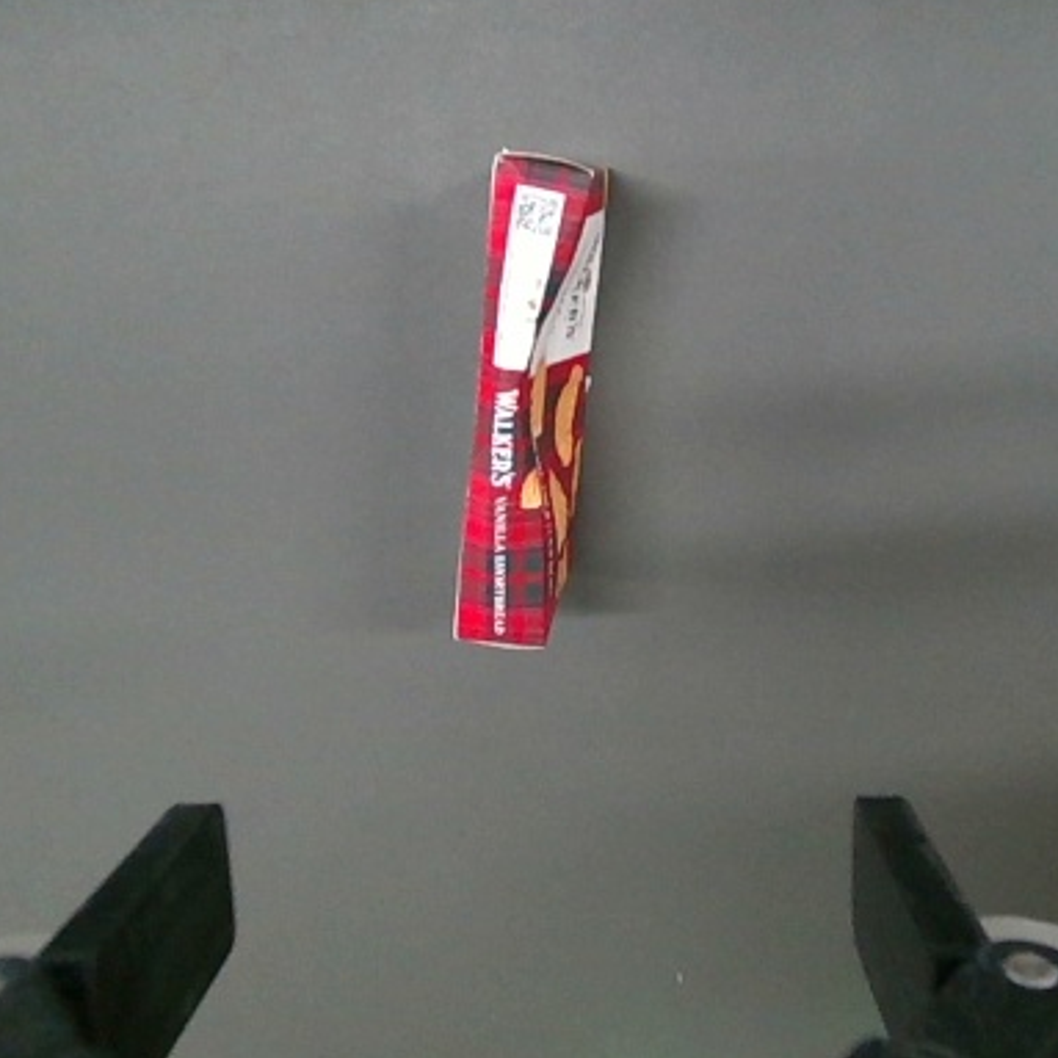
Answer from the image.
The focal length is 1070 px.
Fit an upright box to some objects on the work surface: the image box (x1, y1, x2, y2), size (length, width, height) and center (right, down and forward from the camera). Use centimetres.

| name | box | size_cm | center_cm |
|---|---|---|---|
| red plaid cookie box | [453, 152, 608, 646] | [21.2, 4.8, 10.6] | [0.5, -6.1, 49.5] |

